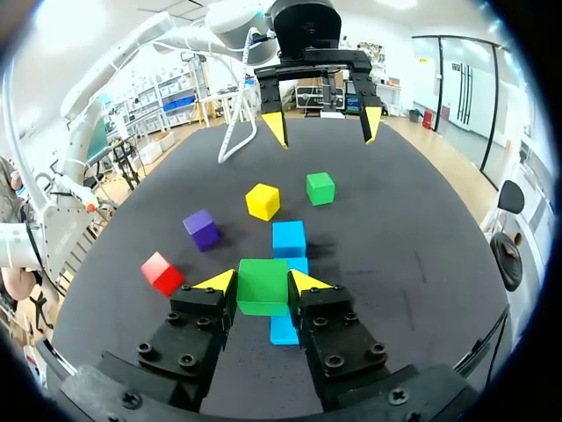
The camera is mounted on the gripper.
In the real world, how wide is the centred yellow cube located at (262, 200), in cm?
Roughly 4.4 centimetres.

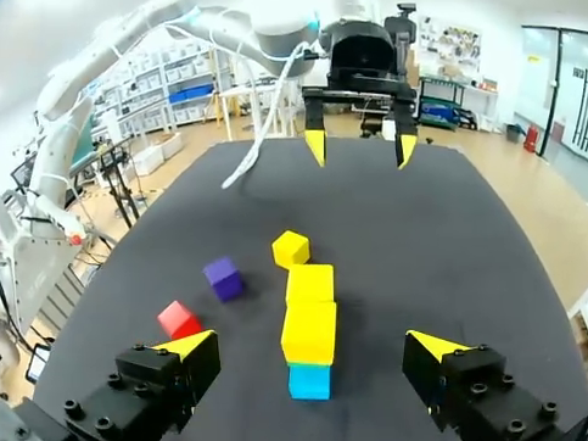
In the real world, how wide is the outer yellow cube located at (311, 283), in cm?
Roughly 2.9 centimetres.

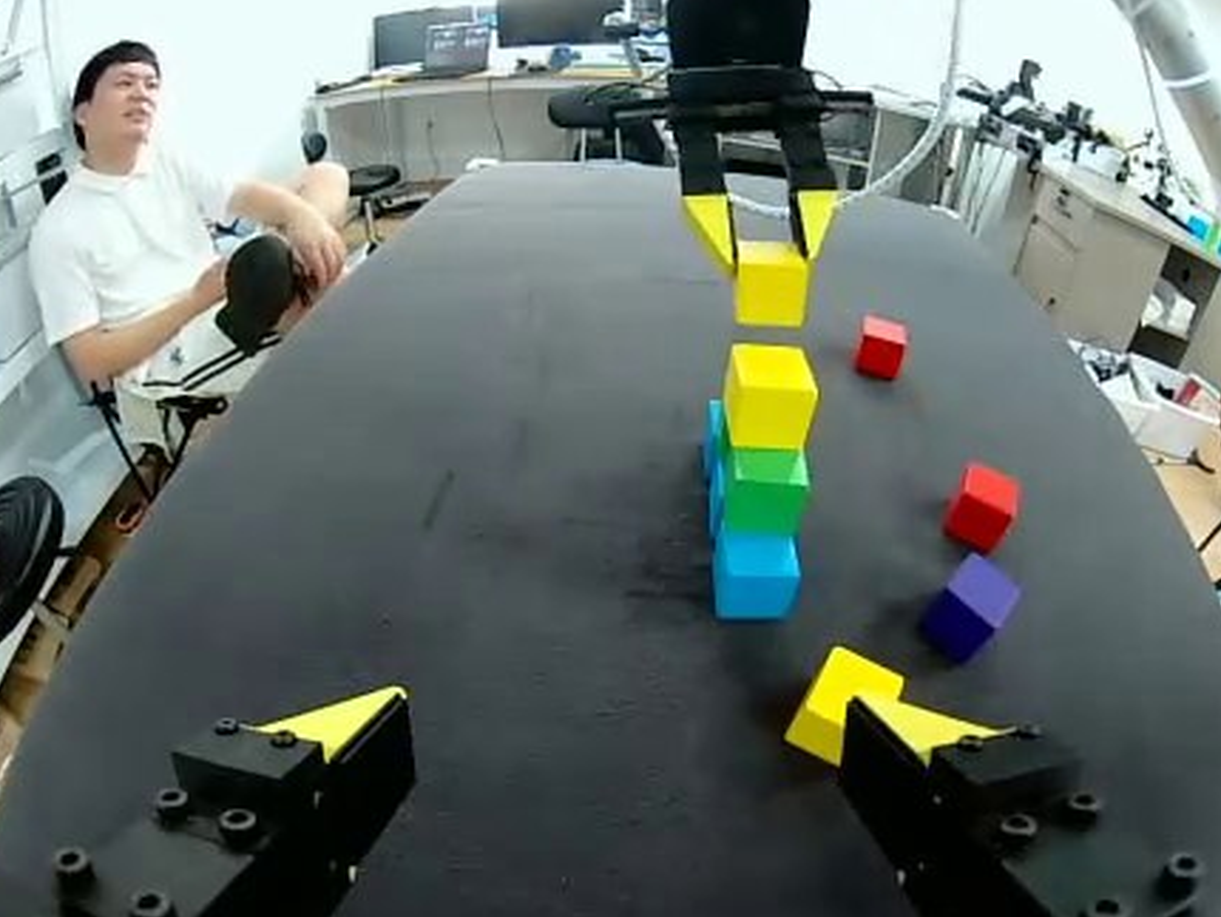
In the real world, how wide is the green cube located at (762, 481), in cm?
Roughly 3.2 centimetres.

